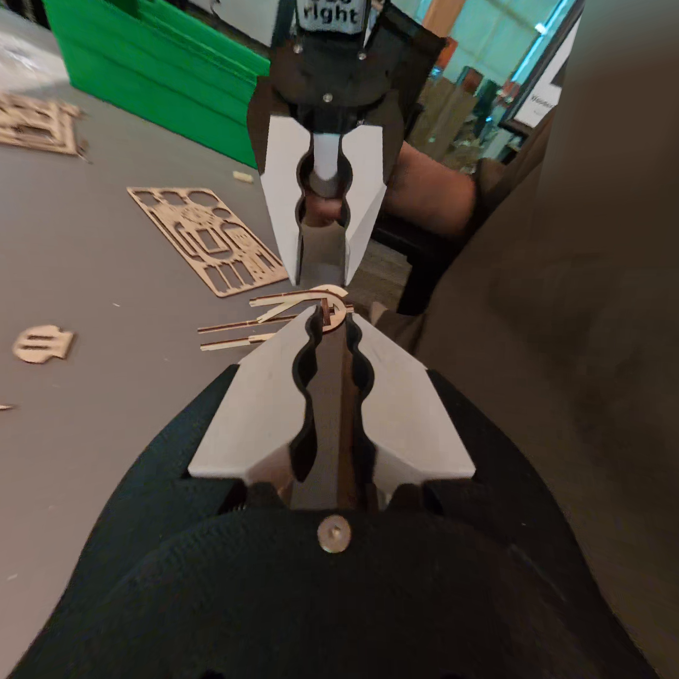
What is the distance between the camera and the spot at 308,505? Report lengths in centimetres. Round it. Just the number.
18
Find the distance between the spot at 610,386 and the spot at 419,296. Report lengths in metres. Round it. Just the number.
0.32
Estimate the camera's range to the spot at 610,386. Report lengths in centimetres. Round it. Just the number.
15
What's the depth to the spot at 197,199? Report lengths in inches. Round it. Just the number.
13
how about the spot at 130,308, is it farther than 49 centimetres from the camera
No
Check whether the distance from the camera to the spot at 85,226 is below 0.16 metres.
No
